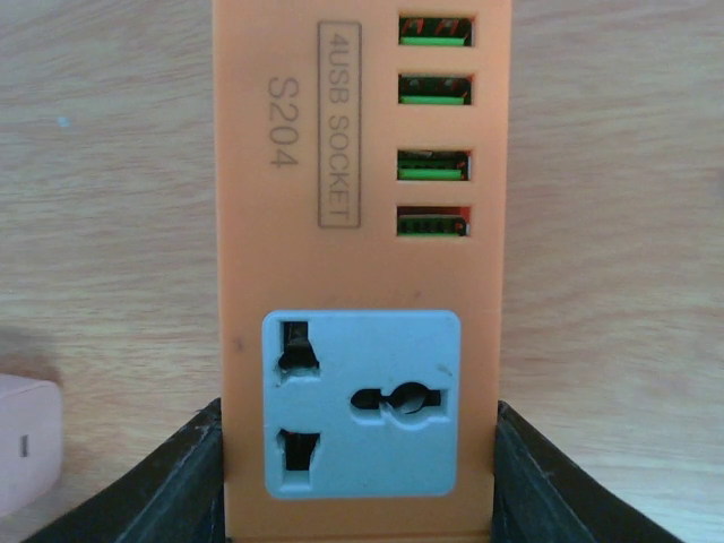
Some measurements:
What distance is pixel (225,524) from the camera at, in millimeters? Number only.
77

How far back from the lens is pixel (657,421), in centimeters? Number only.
10.9

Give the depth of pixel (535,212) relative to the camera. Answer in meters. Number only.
0.115

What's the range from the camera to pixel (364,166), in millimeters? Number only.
74

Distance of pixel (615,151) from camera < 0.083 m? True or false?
false

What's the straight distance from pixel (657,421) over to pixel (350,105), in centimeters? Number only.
10.6

